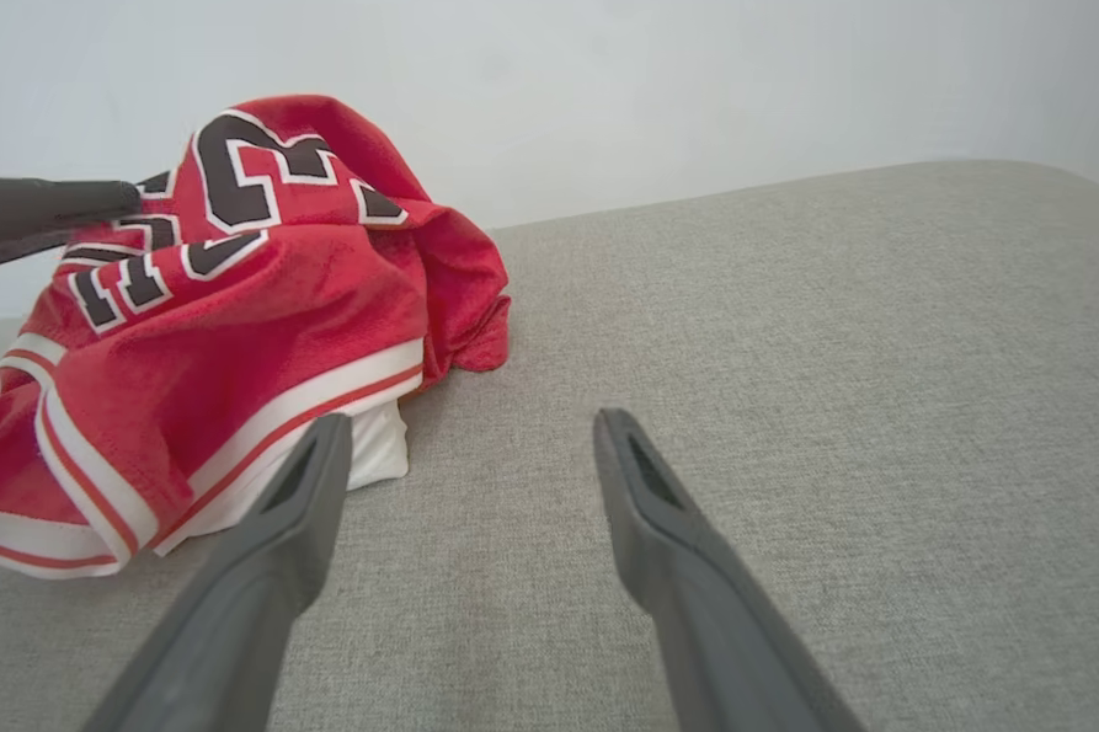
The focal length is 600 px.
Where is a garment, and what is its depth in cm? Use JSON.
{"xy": [262, 308], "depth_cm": 18.6}
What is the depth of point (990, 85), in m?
0.55
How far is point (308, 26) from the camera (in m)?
0.55
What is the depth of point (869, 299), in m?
0.28
